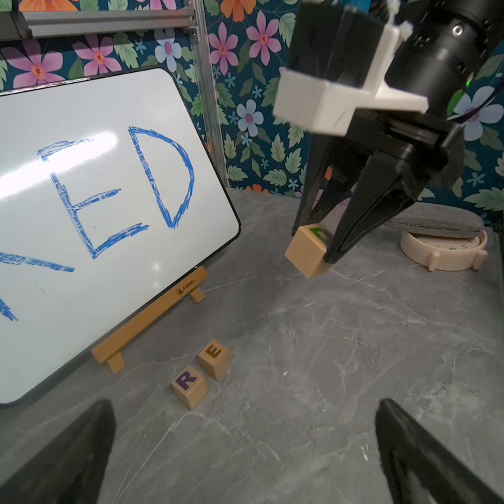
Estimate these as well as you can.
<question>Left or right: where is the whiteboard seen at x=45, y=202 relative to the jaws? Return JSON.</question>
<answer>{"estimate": "left"}</answer>
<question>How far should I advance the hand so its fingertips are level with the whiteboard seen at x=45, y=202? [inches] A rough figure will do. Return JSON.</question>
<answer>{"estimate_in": 11}</answer>
